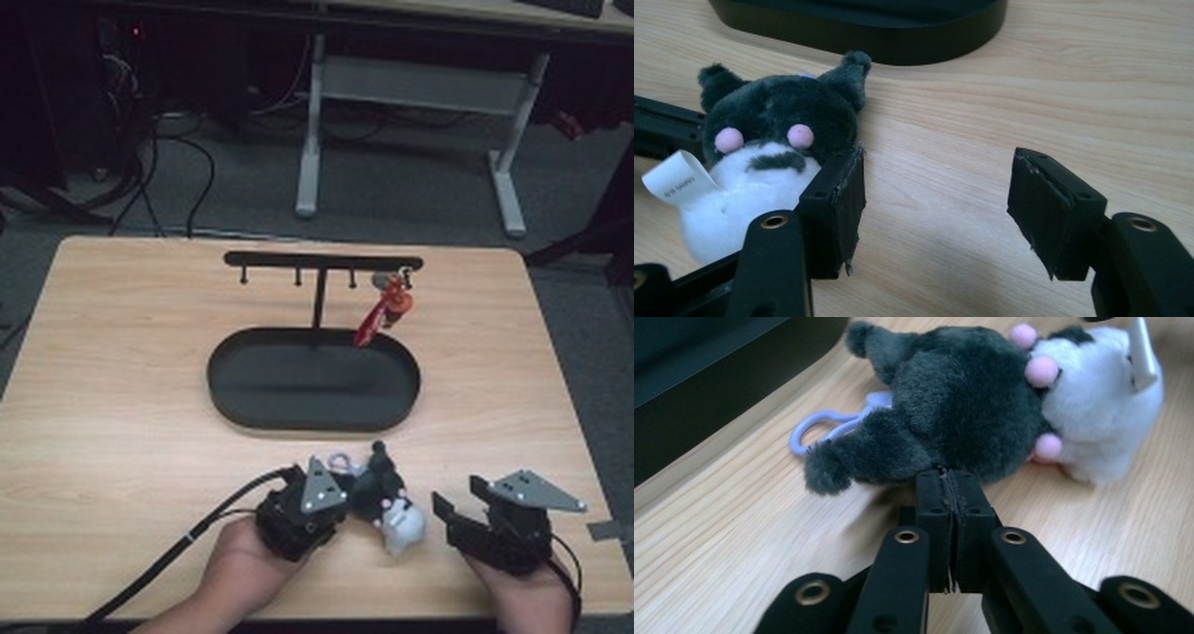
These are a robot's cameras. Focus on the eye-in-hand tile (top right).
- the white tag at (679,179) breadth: 0.016 meters
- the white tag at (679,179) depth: 0.087 meters
